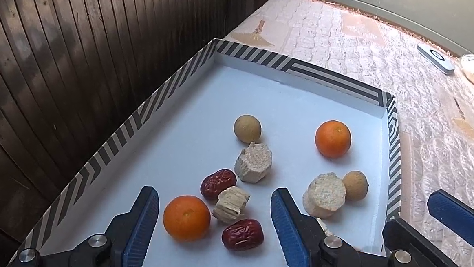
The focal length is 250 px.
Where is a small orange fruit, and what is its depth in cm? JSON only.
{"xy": [186, 216], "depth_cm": 15.4}
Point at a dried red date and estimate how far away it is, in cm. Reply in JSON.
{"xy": [245, 234], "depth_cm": 15.3}
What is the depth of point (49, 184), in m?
0.270
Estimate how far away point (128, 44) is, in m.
0.348
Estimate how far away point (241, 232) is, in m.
0.154
